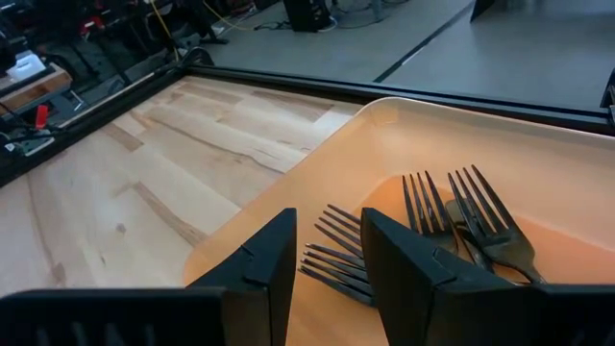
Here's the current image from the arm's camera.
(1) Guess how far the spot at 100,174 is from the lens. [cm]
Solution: 44.8 cm
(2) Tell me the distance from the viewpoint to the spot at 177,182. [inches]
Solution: 14.5 in
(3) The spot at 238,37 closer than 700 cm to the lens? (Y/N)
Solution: Y
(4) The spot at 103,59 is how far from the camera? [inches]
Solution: 146.5 in
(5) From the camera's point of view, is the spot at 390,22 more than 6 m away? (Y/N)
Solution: N
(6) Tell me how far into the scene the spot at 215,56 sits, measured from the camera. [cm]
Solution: 408.6 cm
